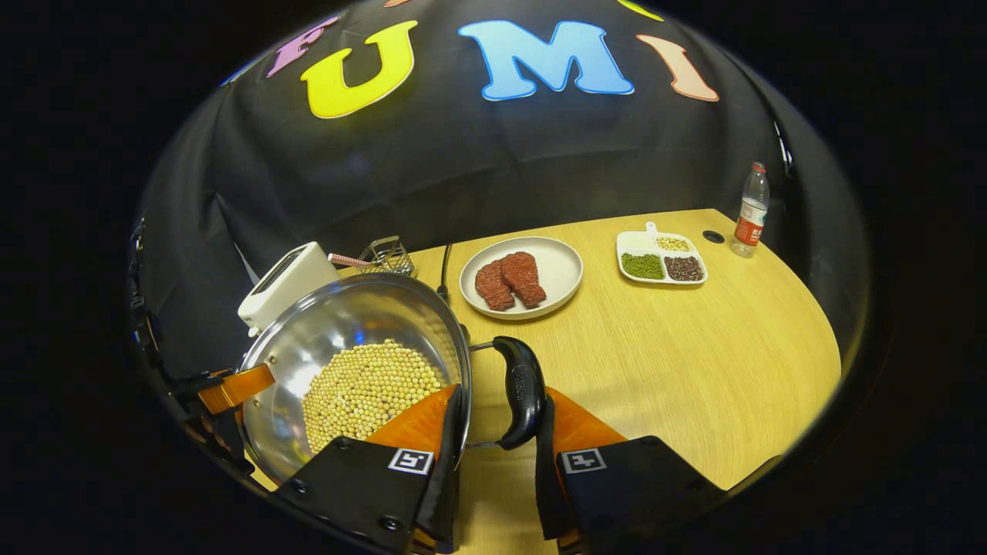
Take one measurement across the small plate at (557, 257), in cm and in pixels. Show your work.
True size ≈ 20.7 cm
Edges: (459, 278), (581, 278)
Size in the image = 581 - 459 = 122 px
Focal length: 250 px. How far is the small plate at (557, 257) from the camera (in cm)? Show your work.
Depth = focal length * true size / size in the image = 250 * 20.7 / 122 = 42.4 cm
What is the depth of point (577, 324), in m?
0.332
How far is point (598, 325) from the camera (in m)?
0.320
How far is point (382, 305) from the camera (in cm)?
23.0
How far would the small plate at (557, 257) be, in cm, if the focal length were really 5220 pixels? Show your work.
Depth = focal length * true size / size in the image = 5220 * 20.7 / 122 = 885.7 cm
